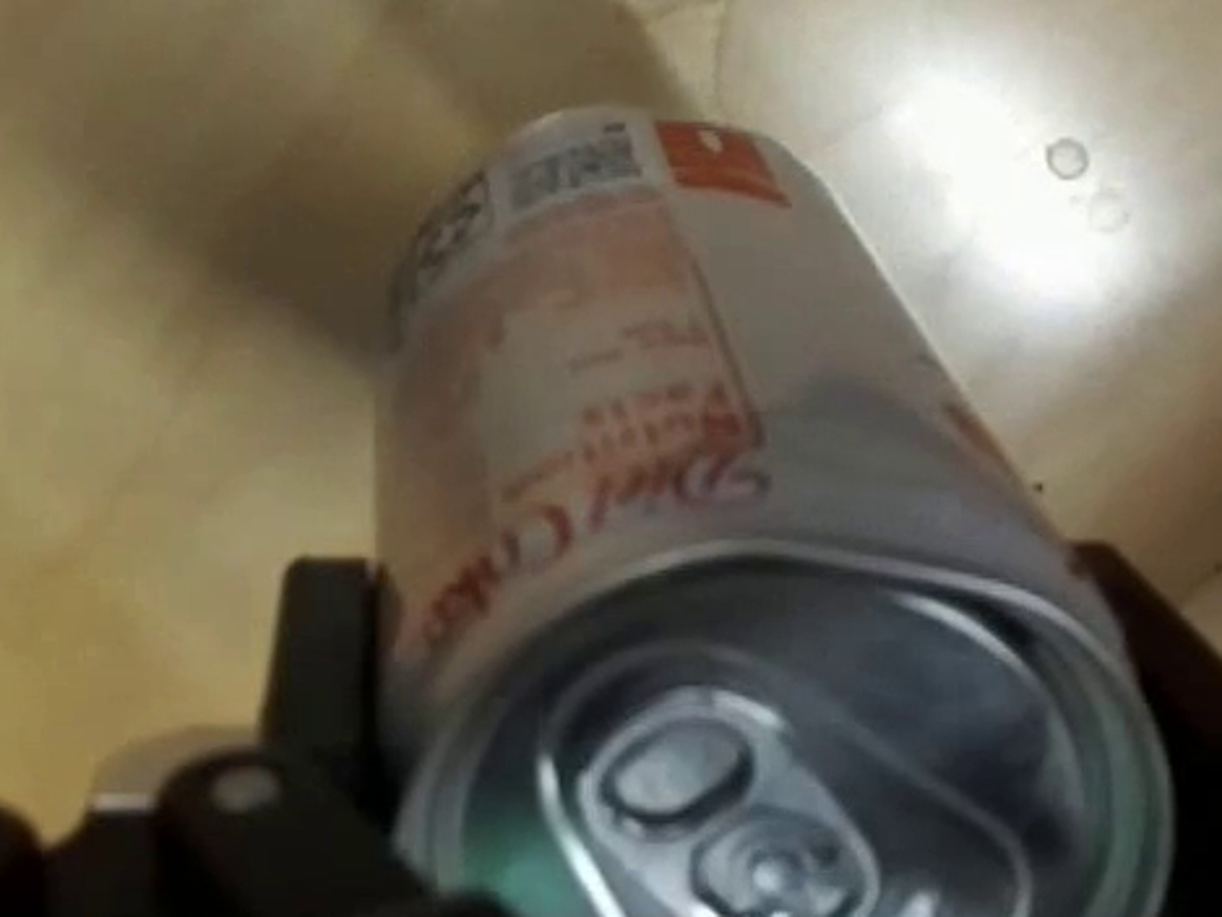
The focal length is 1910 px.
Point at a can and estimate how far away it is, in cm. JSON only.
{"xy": [767, 738], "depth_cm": 13.7}
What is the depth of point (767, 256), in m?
0.17
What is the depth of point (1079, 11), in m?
0.24
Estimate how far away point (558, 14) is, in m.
0.24
